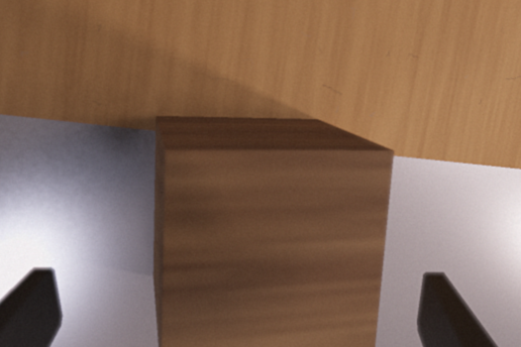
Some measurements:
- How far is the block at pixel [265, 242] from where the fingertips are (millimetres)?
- Estimated at 16 millimetres.
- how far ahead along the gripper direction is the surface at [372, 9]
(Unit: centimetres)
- Estimated 9.1 centimetres.
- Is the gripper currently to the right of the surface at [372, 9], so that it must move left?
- nope
